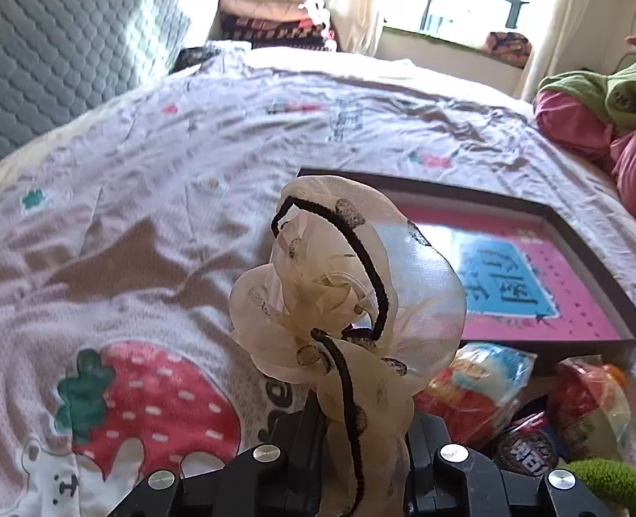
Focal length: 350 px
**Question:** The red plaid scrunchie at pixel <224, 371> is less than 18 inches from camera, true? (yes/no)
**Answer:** No red plaid scrunchie in view

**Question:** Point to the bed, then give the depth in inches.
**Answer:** <104, 224>, 11.2 inches

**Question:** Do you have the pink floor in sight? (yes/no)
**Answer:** No

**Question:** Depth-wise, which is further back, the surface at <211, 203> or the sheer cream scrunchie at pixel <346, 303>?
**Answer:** surface at <211, 203>

